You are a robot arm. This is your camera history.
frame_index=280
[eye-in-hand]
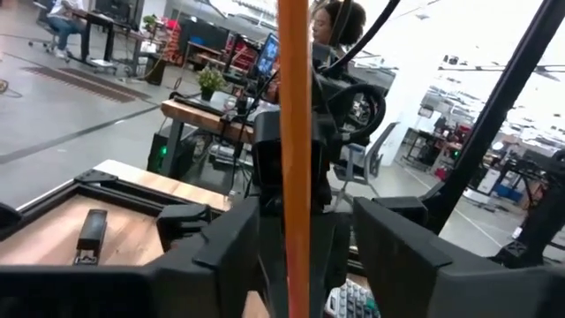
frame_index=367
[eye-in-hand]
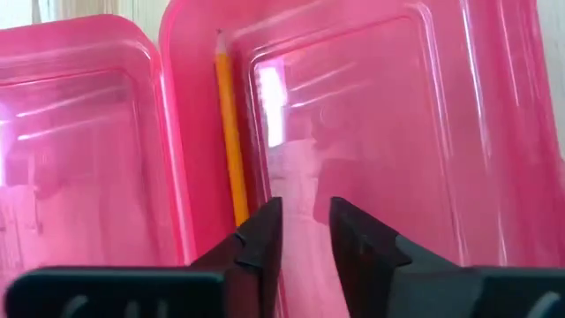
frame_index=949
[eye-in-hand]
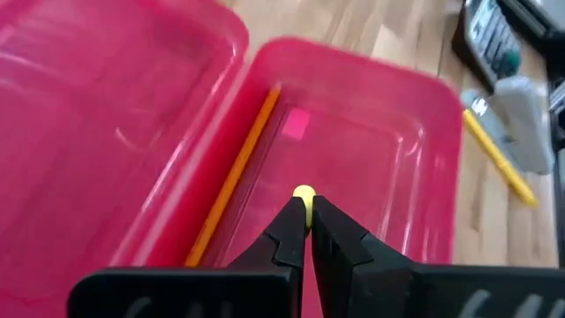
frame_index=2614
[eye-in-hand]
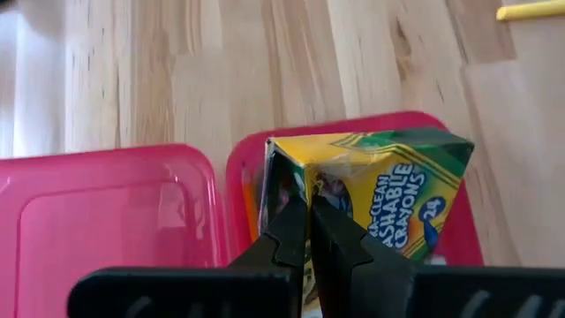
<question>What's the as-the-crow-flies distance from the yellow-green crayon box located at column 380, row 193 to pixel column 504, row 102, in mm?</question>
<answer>163 millimetres.</answer>
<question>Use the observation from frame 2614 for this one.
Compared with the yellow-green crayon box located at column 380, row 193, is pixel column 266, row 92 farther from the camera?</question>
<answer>Yes.</answer>
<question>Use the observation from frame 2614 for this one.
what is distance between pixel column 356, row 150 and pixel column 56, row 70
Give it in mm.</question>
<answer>266 millimetres.</answer>
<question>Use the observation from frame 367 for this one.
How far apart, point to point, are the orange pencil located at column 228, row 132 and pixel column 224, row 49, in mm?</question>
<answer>44 millimetres.</answer>
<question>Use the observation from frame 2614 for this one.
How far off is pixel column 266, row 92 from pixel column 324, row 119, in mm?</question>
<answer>50 millimetres.</answer>
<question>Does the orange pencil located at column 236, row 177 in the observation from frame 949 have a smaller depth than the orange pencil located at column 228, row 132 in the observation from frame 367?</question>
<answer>No.</answer>
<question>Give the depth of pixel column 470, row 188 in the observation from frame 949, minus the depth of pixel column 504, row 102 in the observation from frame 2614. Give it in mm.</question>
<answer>98 millimetres.</answer>
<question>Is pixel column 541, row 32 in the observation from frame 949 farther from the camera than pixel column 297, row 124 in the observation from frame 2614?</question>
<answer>Yes.</answer>
